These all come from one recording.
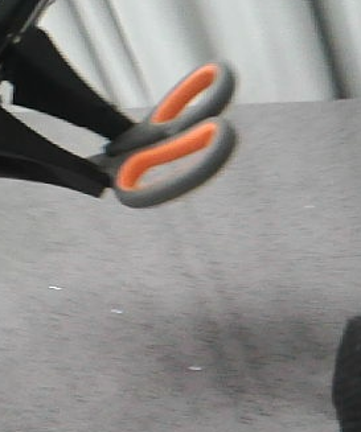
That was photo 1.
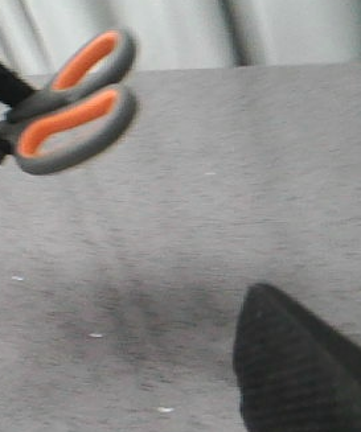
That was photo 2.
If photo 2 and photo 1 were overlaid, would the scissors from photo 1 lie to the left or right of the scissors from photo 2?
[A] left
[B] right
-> B
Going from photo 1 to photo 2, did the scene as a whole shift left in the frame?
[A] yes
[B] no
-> A
